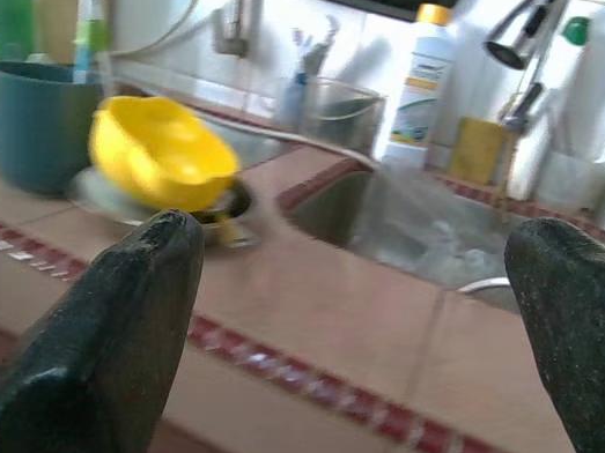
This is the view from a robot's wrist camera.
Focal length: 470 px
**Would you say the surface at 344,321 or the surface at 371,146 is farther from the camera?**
the surface at 371,146

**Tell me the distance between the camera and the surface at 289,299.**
30.6 cm

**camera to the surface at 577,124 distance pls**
63.4 cm

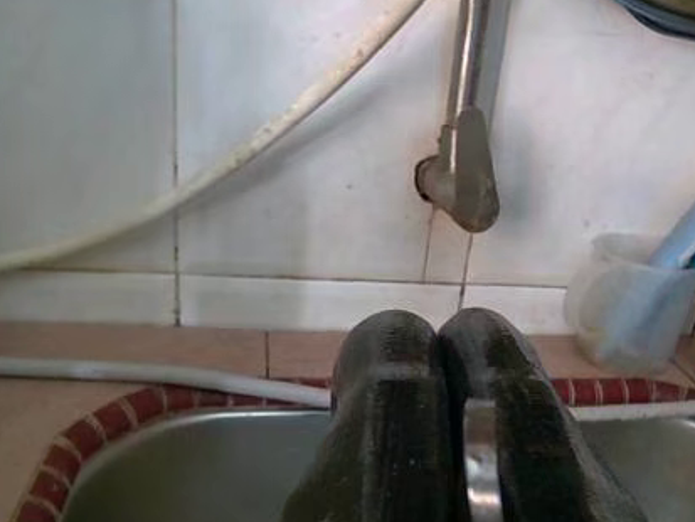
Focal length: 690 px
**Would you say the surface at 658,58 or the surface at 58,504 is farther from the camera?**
the surface at 658,58

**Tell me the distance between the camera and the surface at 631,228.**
45.8 cm

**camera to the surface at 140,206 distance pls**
41.0 cm

